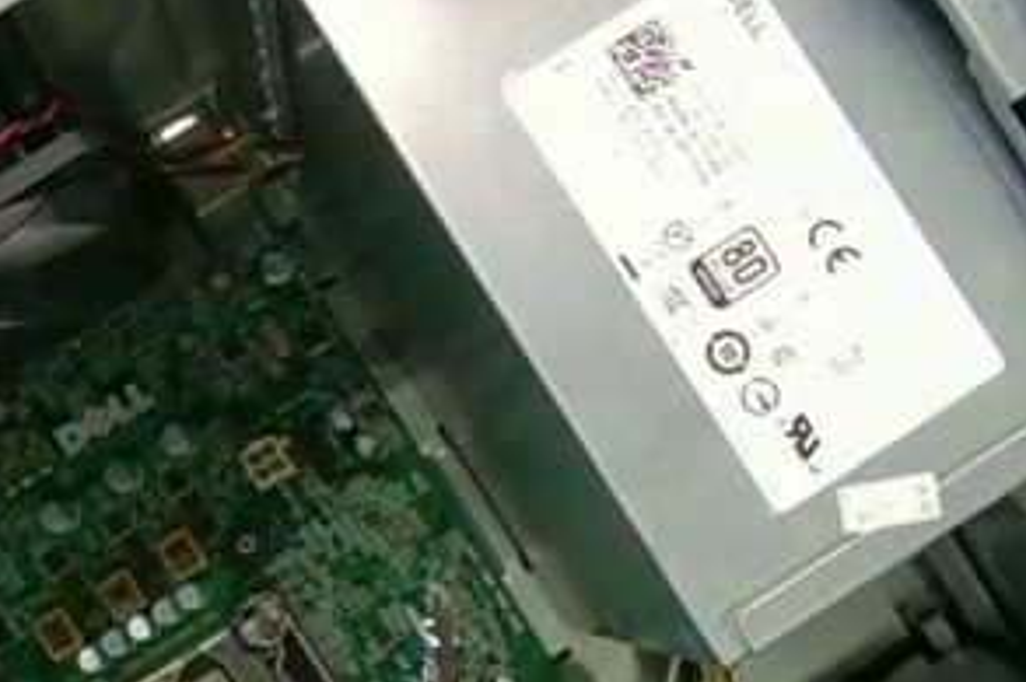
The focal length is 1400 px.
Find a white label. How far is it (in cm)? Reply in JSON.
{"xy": [691, 131], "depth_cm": 21.2}
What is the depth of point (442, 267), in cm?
23.3
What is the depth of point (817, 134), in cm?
21.2
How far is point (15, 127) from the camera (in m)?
0.211
